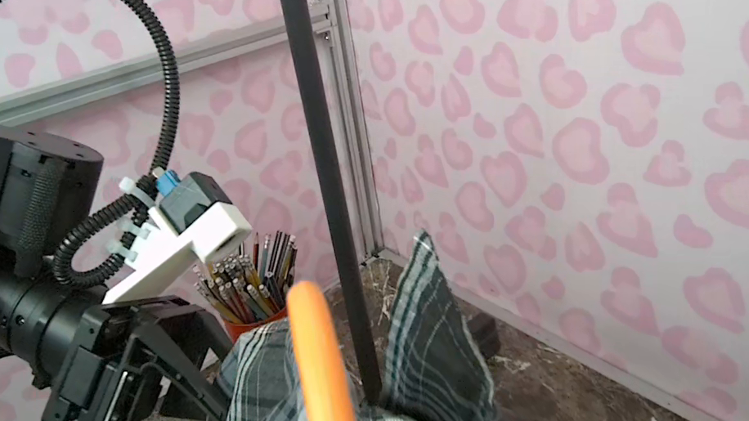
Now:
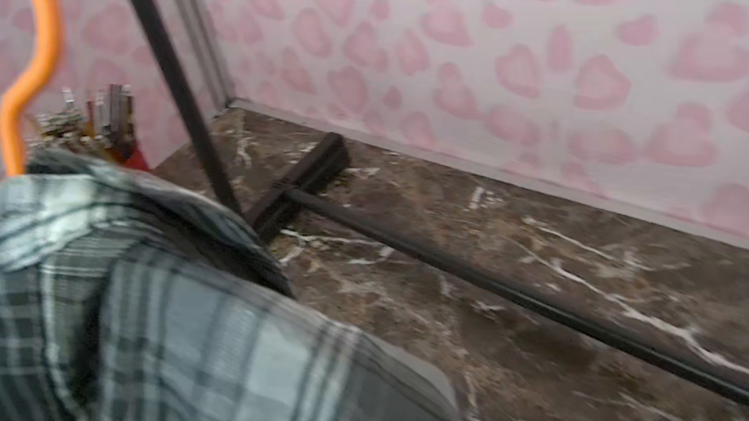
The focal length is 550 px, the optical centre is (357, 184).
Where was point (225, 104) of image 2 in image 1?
[373, 252]
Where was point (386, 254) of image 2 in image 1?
out of view
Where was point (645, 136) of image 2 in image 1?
out of view
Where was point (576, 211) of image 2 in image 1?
out of view
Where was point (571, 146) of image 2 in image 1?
out of view
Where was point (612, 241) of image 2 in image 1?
out of view
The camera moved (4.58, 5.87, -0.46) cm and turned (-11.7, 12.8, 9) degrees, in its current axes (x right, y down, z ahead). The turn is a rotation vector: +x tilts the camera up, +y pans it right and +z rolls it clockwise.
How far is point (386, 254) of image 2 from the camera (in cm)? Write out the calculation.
Same point in image 1: out of view, so can't triangulate
Depth ≈ 63.0 cm
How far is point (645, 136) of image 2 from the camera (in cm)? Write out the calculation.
Same point in image 1: out of view, so can't triangulate
Depth ≈ 58.5 cm
